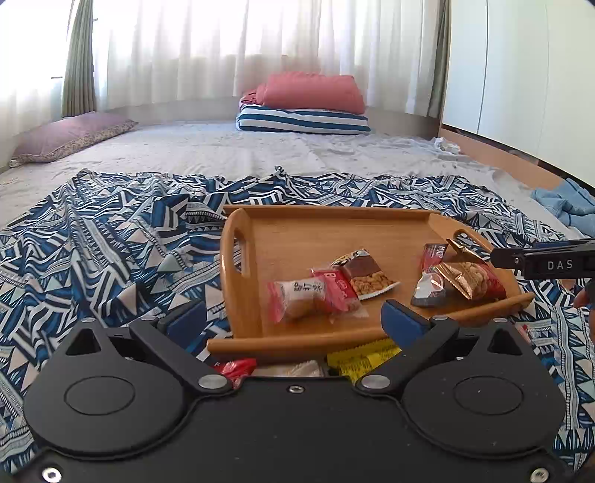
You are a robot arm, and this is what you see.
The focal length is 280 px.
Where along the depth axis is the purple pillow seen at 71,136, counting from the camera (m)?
Around 0.877 metres
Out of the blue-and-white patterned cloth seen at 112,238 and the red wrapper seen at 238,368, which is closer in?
The red wrapper
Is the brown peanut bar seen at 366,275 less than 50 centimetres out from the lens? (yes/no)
Yes
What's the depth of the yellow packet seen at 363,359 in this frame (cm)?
Around 19.3 centimetres
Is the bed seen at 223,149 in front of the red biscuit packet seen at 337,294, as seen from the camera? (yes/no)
No
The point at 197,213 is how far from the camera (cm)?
Around 37.8 centimetres
